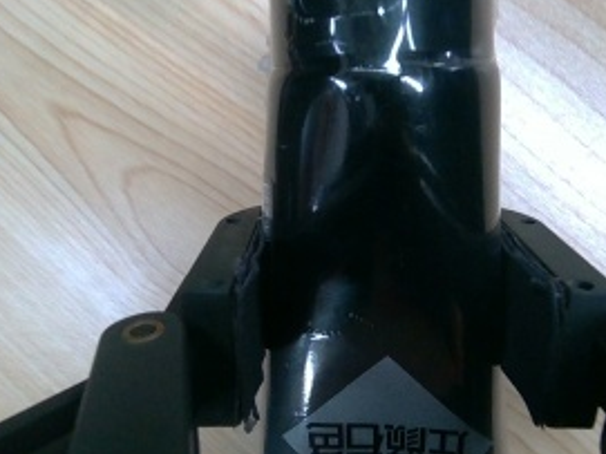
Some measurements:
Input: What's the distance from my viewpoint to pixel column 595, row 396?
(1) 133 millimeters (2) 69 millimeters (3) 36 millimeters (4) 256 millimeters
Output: 2
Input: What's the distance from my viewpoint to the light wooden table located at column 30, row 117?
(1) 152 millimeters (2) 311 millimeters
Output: 1
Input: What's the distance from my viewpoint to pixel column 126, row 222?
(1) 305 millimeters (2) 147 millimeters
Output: 2
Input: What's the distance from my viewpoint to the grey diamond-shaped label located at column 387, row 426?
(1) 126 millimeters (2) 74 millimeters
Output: 2
